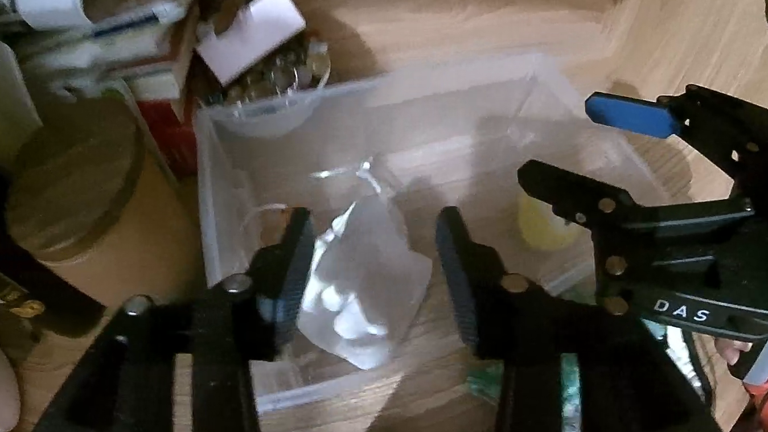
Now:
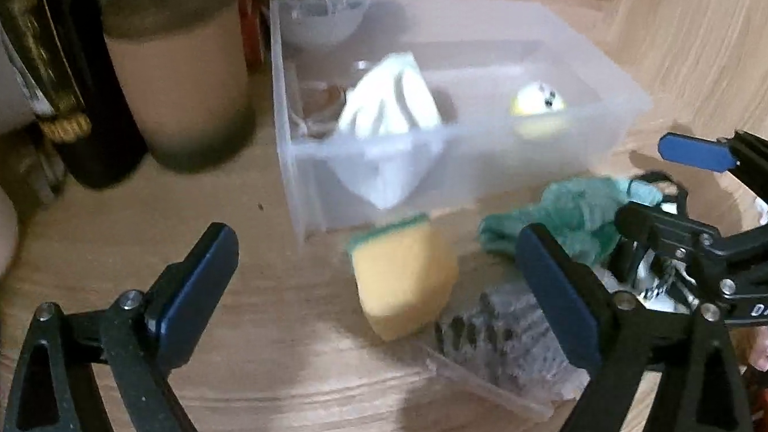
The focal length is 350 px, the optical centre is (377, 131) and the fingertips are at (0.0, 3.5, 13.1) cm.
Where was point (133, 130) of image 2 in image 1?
[84, 295]
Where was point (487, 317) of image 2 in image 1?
out of view
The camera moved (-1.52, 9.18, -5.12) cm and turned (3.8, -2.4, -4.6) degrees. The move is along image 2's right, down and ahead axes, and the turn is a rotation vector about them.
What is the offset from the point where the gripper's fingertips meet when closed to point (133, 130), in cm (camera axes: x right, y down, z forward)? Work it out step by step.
Same point in image 1: (84, 295)
Lens distortion: too large to triangulate
Depth by eye ≈ 19.9 cm
Right of the camera ≈ -16.9 cm
Down from the camera ≈ -0.1 cm
From the fingertips = (right, down, depth) − fingertips = (-16.9, -0.1, 19.9) − (0.0, 3.5, 13.1) = (-16.9, -3.6, 6.8) cm
Between the fingers? no
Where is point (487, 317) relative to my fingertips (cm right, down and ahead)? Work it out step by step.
Same point in image 1: out of view, so can't triangulate
Depth by eye ≈ 13.5 cm
Right of the camera ≈ 4.9 cm
Down from the camera ≈ 8.3 cm
From the fingertips = (right, down, depth) − fingertips = (4.9, 8.3, 13.5) − (0.0, 3.5, 13.1) = (4.9, 4.8, 0.4) cm
Between the fingers? no
